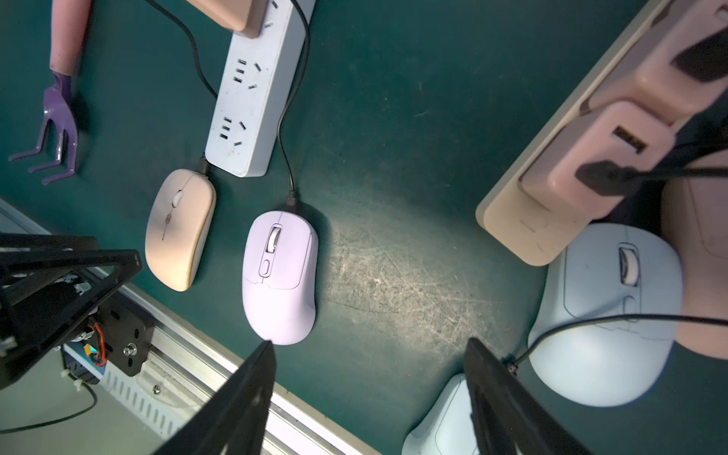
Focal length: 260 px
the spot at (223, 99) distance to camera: 20 cm
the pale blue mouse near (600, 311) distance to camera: 14 cm
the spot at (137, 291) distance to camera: 28 cm
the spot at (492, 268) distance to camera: 18 cm
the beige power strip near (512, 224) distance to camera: 15 cm
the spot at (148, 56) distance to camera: 25 cm
